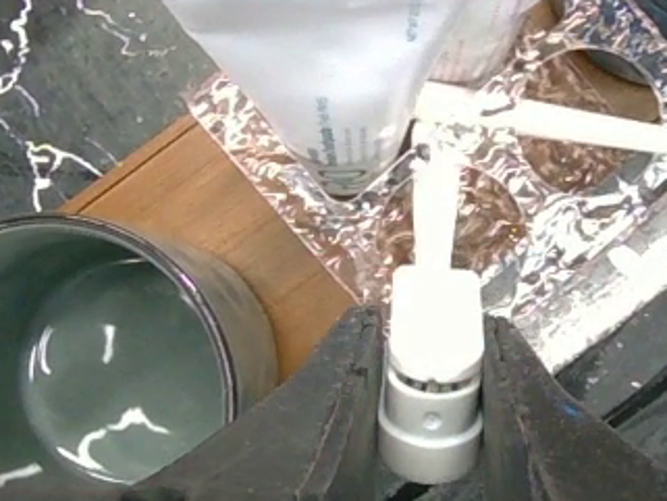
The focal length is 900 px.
As far as I can tell, the spot at pixel (609, 42) is 21.5 centimetres from the camera.
Relative to the camera, the spot at pixel (231, 433) sits at a depth of 9.6 centimetres.
In this image, the depth of the spot at pixel (427, 423) is roughly 12.2 centimetres.
Measured from the camera, the spot at pixel (447, 279) is 13.8 centimetres away.
